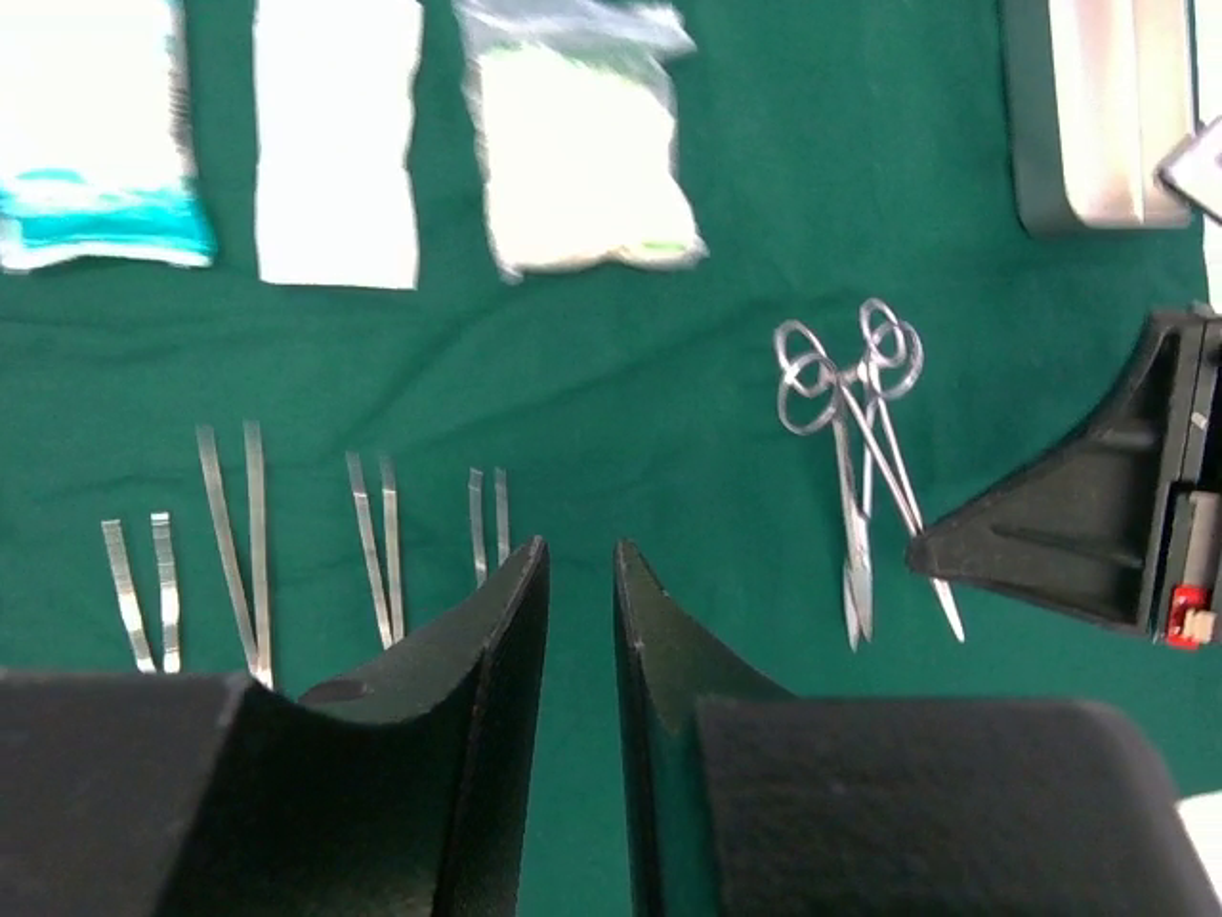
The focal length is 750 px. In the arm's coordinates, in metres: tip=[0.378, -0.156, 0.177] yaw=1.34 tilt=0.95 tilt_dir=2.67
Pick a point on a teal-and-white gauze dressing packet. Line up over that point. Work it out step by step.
Teal-and-white gauze dressing packet: pixel (96, 109)
Spot straight below the gripper: (473, 517)
Offset right in the picture ≈ -0.130 m
Offset up in the picture ≈ 0.136 m
Picture right, in the arm's axes = (cos(yaw), sin(yaw)) = (cos(1.34), sin(1.34)) = (0.229, 0.973)
Picture up, in the arm's axes = (-sin(yaw), cos(yaw)) = (-0.973, 0.229)
Move = offset right × picture right + offset up × picture up = -0.130 × (0.229, 0.973) + 0.136 × (-0.973, 0.229) = (-0.162, -0.095) m
New position = tip + move = (0.378, -0.156) + (-0.162, -0.095) = (0.216, -0.251) m
Distance to move = √((-0.162)² + (-0.095)²) = 0.188 m
Lined up before moving (within 0.02 m)? 0.188 ≥ 0.02, so no
